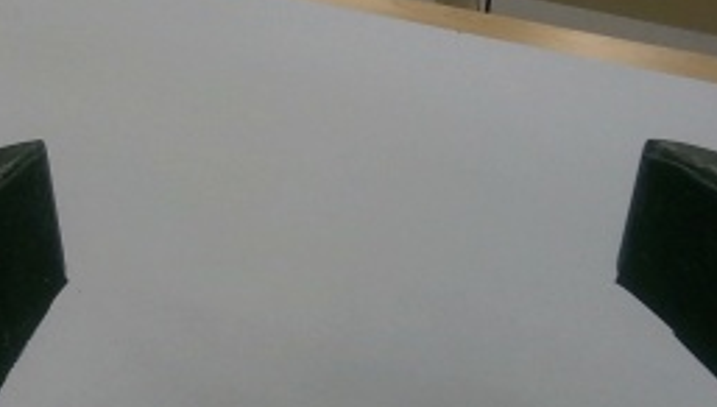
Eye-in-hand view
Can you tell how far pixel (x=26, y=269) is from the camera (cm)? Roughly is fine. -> Approximately 8 centimetres.
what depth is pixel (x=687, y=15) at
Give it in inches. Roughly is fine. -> It's roughly 59 inches from the lens.
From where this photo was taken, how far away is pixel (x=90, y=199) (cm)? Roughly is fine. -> Somewhere near 25 centimetres.
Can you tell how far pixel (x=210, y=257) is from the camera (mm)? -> That's 233 millimetres.
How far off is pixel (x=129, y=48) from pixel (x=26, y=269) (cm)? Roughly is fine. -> Just about 32 centimetres.
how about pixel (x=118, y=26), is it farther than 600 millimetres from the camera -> No
